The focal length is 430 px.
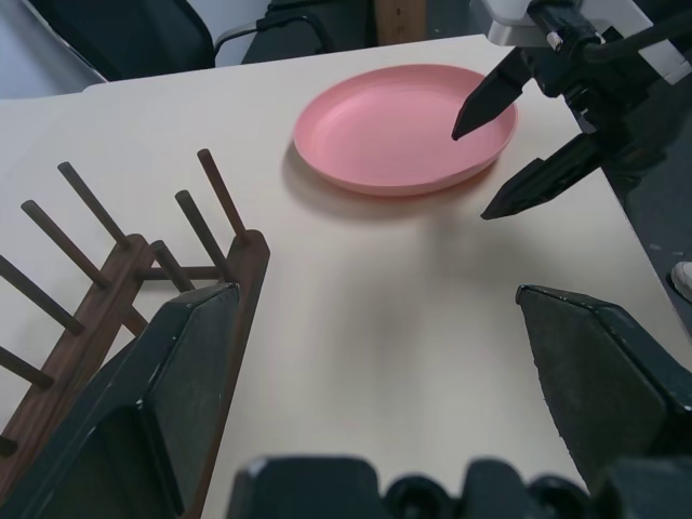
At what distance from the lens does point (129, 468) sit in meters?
0.06

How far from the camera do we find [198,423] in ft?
0.25

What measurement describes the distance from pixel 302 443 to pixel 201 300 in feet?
0.52

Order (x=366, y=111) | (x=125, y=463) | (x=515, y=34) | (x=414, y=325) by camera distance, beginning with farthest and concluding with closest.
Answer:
(x=366, y=111) > (x=414, y=325) > (x=515, y=34) > (x=125, y=463)

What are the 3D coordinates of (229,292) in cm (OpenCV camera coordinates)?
(-2.7, 0.7, 9.9)

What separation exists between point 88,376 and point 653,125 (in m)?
0.34

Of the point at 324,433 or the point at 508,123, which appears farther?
the point at 508,123

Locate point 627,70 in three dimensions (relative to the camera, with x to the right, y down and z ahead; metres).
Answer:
(0.131, -0.089, 0.194)

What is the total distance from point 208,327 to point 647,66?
0.719ft

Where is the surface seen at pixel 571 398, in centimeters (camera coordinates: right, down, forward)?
(4.4, 2.7, 8.2)

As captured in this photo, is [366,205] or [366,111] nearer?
[366,205]

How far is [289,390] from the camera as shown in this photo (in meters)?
0.24

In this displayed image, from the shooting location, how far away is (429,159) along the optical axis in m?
0.35

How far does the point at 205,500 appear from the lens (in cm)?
20.4

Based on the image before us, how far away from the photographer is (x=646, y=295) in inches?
9.56

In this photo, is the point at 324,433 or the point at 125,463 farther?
the point at 324,433

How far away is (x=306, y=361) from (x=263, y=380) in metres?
0.03

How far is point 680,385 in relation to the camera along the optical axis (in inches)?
2.44

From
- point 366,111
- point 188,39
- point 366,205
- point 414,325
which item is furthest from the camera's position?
point 188,39

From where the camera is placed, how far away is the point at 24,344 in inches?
11.34

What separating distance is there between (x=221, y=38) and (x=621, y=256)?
114.1cm

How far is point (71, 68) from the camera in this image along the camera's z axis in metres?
0.80

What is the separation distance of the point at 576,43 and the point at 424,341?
16.0 cm
